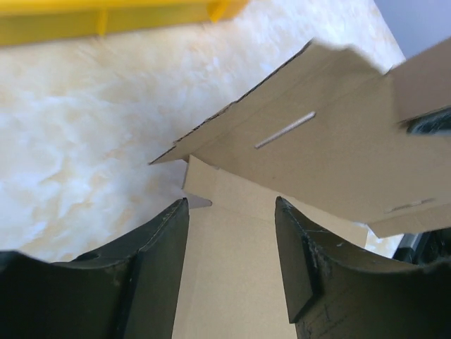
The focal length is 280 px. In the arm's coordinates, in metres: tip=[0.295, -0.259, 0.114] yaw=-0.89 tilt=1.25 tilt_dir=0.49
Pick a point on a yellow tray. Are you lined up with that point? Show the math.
Yellow tray: pixel (27, 20)
Going straight down, the gripper lands at: (170, 226)
Error right in the image: about -0.123 m
Error up in the image: about 0.124 m
Image right, in the arm's axes = (cos(yaw), sin(yaw)) = (cos(-0.89), sin(-0.89)) = (0.629, -0.777)
Image up, in the arm's axes = (-sin(yaw), cos(yaw)) = (0.777, 0.629)
Move = error right * image right + error up * image up = -0.123 * (0.629, -0.777) + 0.124 * (0.777, 0.629) = (0.019, 0.174) m
Target = tip + move = (0.295, -0.259) + (0.019, 0.174) = (0.314, -0.085) m
Distance to move = sqrt(0.019^2 + 0.174^2) = 0.175 m
Lined up (within 0.02 m)? 0.175 >= 0.02, so no
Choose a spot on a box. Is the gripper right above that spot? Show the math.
Box: pixel (317, 137)
Going straight down, the gripper lands at: (170, 226)
Error right in the image: about 0.055 m
Error up in the image: about 0.047 m
Image right, in the arm's axes = (cos(yaw), sin(yaw)) = (cos(-0.89), sin(-0.89)) = (0.629, -0.777)
Image up, in the arm's axes = (-sin(yaw), cos(yaw)) = (0.777, 0.629)
Move = error right * image right + error up * image up = 0.055 * (0.629, -0.777) + 0.047 * (0.777, 0.629) = (0.071, -0.013) m
Target = tip + move = (0.295, -0.259) + (0.071, -0.013) = (0.366, -0.272) m
Distance to move = sqrt(0.071^2 + (-0.013)^2) = 0.072 m
Lined up (within 0.02 m)? 0.072 >= 0.02, so no
